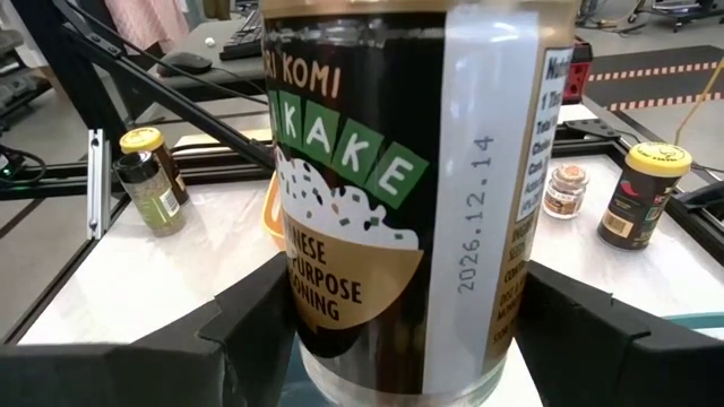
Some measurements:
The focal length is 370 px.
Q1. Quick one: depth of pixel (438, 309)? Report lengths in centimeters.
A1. 7.3 cm or so.

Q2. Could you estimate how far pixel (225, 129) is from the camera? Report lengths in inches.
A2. Roughly 20.3 in from the viewpoint.

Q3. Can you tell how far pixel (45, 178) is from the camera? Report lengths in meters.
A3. Somewhere near 0.607 m.

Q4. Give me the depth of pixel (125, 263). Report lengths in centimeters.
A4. Maybe 44.5 cm.

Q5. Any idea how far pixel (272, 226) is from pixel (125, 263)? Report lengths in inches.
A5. 8.6 in

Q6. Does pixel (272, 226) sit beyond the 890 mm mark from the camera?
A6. no

